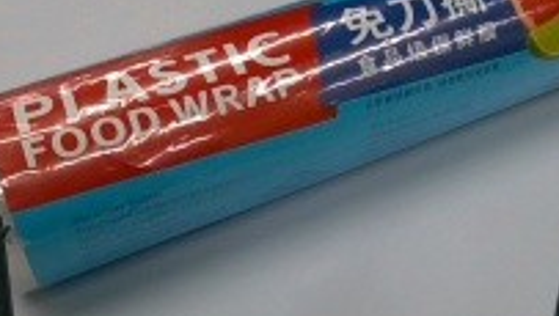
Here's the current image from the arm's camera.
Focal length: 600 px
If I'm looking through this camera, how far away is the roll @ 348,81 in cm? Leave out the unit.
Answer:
19
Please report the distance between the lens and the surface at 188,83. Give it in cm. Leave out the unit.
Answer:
17
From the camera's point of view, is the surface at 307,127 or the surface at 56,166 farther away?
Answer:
surface at 307,127
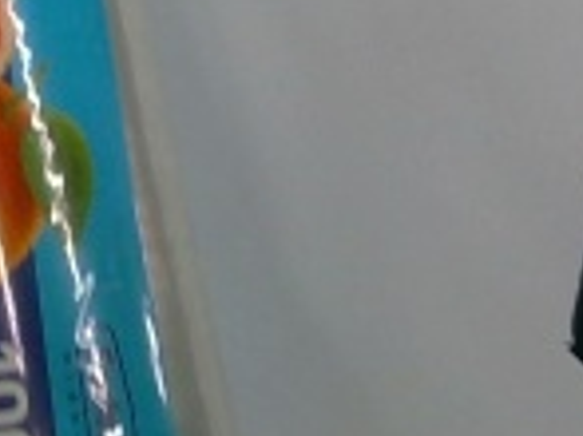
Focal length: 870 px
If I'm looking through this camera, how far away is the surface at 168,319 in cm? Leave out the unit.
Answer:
20
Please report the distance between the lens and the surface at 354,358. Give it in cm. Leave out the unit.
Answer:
22
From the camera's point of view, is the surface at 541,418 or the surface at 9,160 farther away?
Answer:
surface at 541,418
